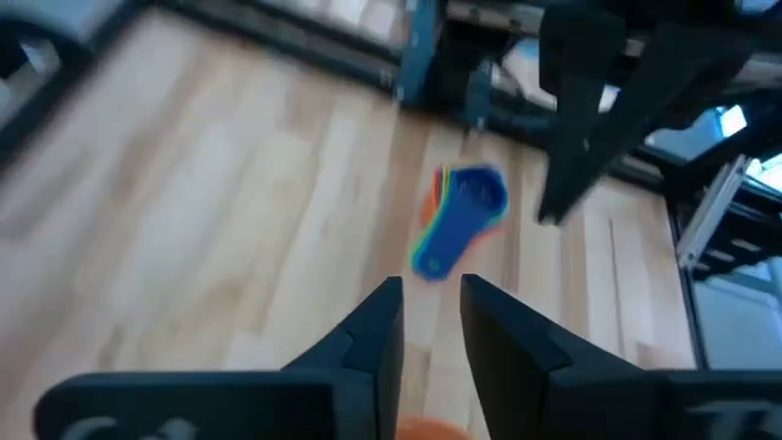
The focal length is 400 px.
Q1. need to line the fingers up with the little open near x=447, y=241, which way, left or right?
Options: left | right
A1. right

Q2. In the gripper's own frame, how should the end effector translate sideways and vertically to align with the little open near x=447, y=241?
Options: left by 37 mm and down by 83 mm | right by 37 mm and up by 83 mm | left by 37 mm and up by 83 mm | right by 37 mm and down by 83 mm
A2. right by 37 mm and down by 83 mm

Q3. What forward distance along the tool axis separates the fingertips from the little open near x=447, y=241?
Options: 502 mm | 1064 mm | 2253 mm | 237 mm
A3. 237 mm

